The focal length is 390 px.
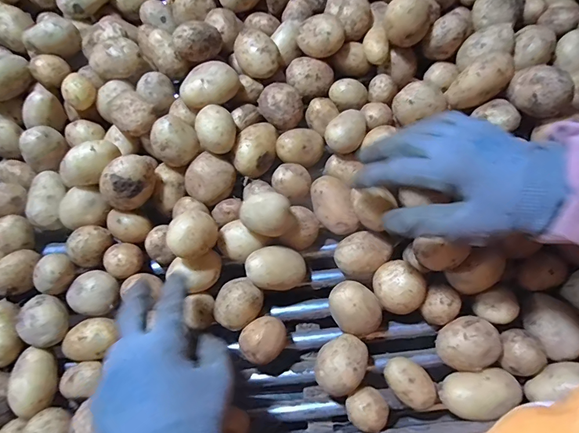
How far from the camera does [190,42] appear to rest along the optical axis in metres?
0.410

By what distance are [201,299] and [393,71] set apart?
1.098 ft

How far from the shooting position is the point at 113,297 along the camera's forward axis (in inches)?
15.11

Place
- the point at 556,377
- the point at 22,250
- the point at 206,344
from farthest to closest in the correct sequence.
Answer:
the point at 22,250
the point at 556,377
the point at 206,344

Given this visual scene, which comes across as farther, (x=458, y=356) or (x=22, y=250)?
(x=22, y=250)

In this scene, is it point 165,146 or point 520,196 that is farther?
point 165,146

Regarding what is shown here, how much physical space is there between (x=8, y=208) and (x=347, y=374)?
0.382 metres

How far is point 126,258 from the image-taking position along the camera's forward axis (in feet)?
1.267

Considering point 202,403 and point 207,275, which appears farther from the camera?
point 207,275

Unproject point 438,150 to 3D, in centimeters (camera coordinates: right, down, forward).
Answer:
(11.4, -5.0, 29.6)

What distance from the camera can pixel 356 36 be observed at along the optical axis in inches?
18.08

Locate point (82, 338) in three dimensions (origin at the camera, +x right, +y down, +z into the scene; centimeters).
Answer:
(-19.5, 11.4, 36.6)

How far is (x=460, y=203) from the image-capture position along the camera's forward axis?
0.287 m

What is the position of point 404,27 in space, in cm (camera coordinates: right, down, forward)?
(12.1, -19.9, 41.1)

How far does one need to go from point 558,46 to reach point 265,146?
0.327m

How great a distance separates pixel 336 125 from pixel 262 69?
4.34 inches

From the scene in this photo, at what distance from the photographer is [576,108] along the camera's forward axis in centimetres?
38.9

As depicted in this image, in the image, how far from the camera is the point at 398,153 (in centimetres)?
32.7

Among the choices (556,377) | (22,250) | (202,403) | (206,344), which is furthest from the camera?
(22,250)

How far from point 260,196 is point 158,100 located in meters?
0.177

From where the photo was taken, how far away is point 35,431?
332 mm

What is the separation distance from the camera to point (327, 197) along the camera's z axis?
15.92 inches

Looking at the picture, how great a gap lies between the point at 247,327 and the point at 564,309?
0.298m
